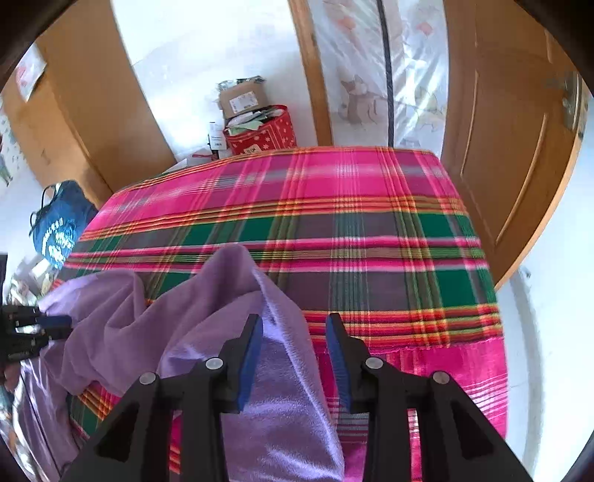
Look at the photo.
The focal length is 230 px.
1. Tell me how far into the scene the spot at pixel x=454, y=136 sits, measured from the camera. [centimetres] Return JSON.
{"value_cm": 95.6}
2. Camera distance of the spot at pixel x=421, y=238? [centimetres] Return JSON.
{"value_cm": 20.3}
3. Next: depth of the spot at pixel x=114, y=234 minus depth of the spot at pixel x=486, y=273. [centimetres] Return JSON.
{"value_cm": 16.8}
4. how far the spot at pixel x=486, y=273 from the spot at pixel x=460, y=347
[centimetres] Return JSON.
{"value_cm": 8.5}
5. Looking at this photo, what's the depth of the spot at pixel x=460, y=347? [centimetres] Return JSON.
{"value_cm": 13.3}
